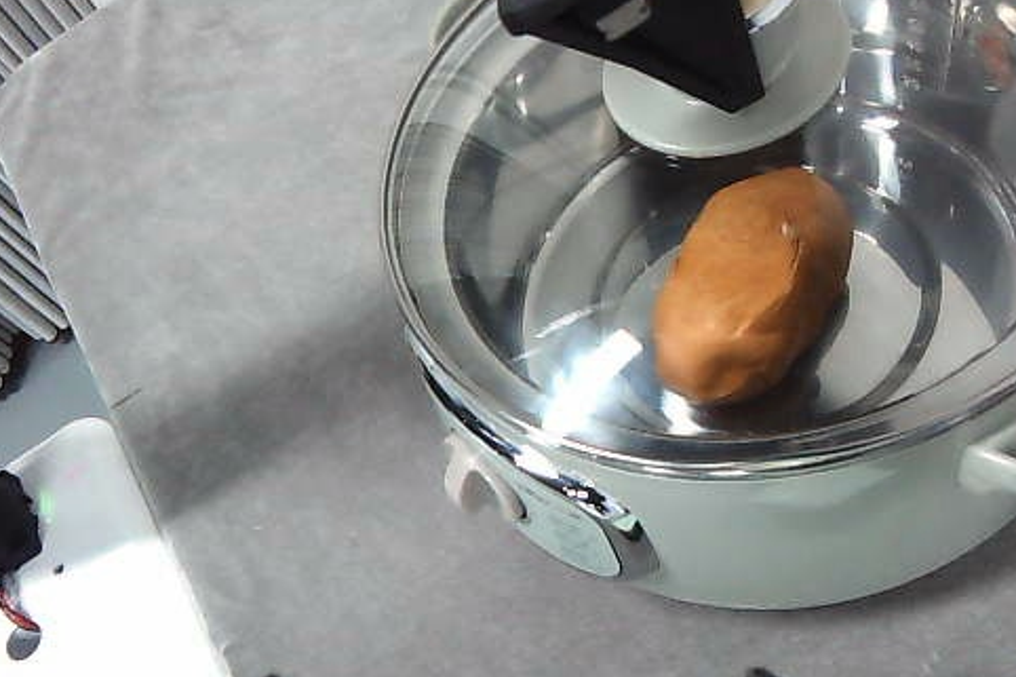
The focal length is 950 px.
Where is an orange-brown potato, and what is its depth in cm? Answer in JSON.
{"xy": [755, 283], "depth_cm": 31.8}
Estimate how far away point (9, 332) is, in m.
1.66
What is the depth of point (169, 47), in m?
0.64
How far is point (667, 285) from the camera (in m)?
0.34
